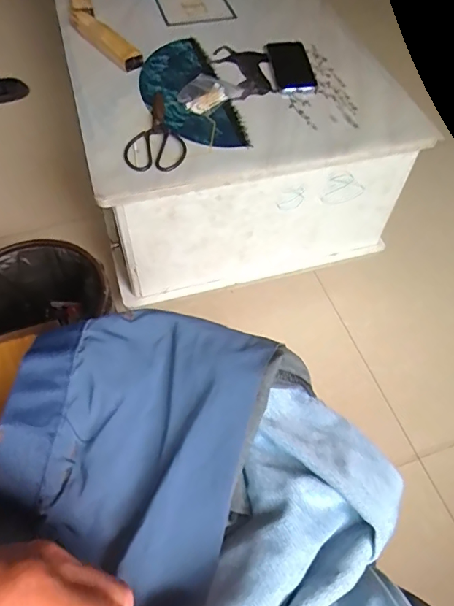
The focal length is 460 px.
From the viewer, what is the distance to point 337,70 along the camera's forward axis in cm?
91.4

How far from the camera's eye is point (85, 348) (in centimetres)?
36.2

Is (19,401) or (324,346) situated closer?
(19,401)

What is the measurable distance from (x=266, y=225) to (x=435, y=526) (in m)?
0.638

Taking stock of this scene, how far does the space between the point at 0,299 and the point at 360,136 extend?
2.298 feet

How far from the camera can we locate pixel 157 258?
0.914m

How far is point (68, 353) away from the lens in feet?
1.186

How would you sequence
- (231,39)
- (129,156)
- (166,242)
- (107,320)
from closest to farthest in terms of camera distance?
(107,320), (129,156), (166,242), (231,39)

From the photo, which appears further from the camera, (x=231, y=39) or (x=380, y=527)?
(x=231, y=39)

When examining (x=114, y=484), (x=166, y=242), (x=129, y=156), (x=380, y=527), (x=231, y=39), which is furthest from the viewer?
(x=231, y=39)

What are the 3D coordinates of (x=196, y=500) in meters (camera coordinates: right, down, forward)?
(-0.019, 0.125, 0.293)

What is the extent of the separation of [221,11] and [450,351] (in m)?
0.920

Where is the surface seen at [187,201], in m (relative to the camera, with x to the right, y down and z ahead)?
(-0.067, -0.171, 0.781)

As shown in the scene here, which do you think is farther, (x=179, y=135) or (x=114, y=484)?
(x=179, y=135)

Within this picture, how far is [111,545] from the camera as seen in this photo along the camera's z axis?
0.312 meters

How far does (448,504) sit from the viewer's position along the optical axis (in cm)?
86.6

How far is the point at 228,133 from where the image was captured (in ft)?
2.620

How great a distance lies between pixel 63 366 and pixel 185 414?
0.343 feet

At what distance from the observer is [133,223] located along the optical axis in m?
0.784

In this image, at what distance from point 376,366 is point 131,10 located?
97.3 centimetres

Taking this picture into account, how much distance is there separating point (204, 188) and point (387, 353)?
574mm

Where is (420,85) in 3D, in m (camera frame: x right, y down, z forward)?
(1.049, -1.176, 2.502)

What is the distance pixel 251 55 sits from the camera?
0.938m
